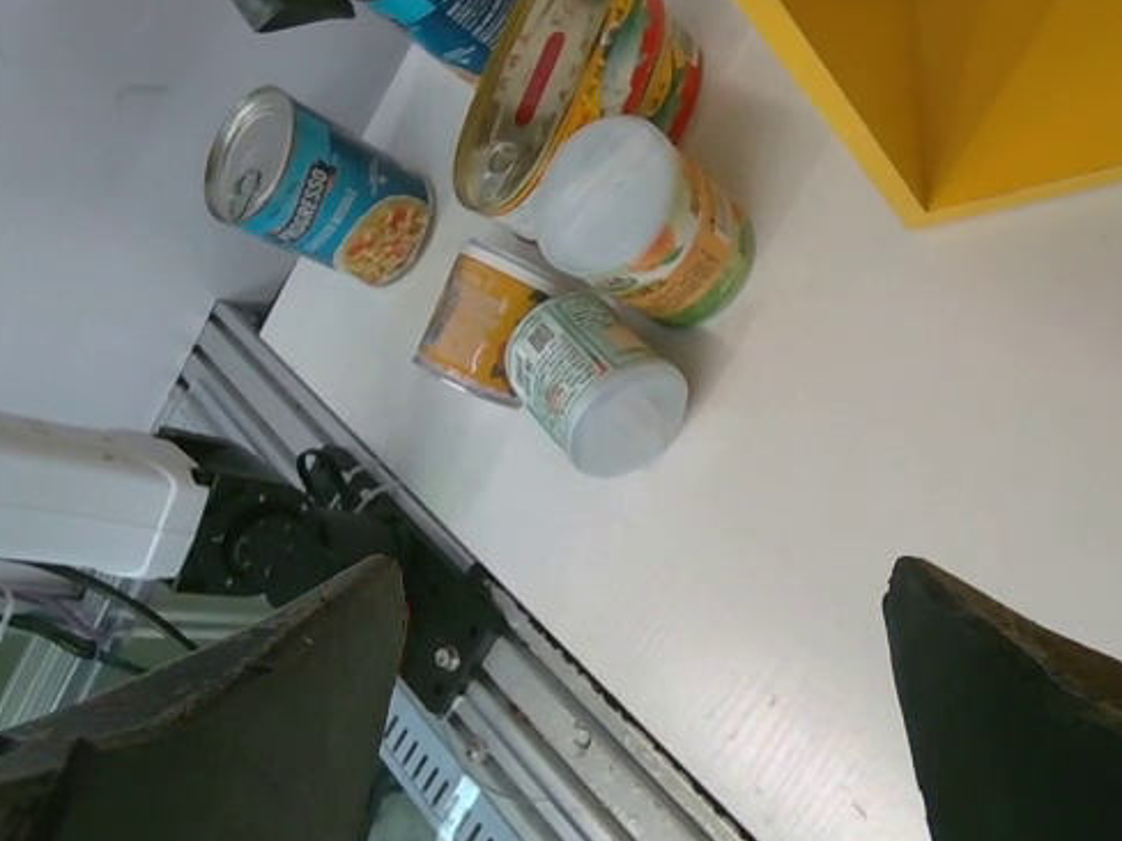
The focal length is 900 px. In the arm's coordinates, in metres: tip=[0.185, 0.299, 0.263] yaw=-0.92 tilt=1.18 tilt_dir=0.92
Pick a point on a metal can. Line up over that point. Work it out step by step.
Metal can: at (490, 290)
Spot straight below the gripper: (990, 624)
Gap right in the picture ≈ -0.223 m
Gap up in the picture ≈ 0.175 m
Picture right, in the arm's axes = (cos(yaw), sin(yaw)) = (cos(-0.92), sin(-0.92)) = (0.606, -0.796)
Picture up, in the arm's axes = (-sin(yaw), cos(yaw)) = (0.796, 0.606)
Move = gap right · picture right + gap up · picture up = -0.223 · (0.606, -0.796) + 0.175 · (0.796, 0.606) = (0.004, 0.284) m
Goal = tip + move = (0.185, 0.299) + (0.004, 0.284) = (0.189, 0.583) m
Length of the move = √(0.004² + 0.284²) = 0.284 m
Already lined up (within 0.02 m)? 0.284 ≥ 0.02, so no
